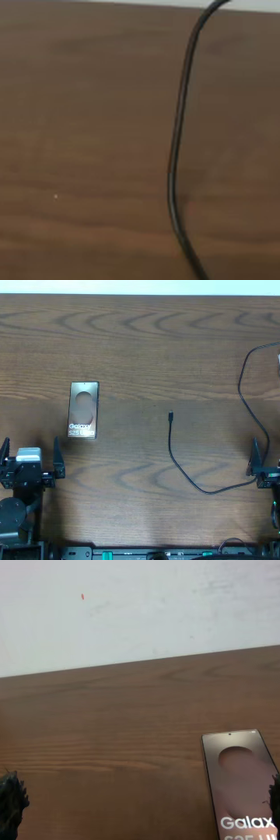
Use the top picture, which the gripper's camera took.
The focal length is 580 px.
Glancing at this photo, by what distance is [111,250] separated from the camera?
1.080 ft

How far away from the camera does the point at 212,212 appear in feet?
1.146

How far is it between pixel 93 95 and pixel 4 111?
0.067 m

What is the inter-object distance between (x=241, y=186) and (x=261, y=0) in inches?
11.59

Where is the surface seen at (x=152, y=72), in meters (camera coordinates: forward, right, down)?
(0.488, 0.012, -0.057)

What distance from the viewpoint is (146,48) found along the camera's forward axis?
522 mm

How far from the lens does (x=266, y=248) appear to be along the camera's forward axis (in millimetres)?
324

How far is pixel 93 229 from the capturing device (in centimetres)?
34.3

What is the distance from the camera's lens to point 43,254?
329mm

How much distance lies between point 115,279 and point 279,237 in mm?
95

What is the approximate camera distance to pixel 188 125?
1.390 ft

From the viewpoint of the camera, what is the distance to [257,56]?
1.671ft

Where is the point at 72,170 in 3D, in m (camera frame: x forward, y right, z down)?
(0.387, -0.042, 0.019)

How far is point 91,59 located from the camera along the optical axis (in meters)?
0.507

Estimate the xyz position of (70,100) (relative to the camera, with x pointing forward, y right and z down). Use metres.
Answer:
(0.454, -0.051, -0.031)
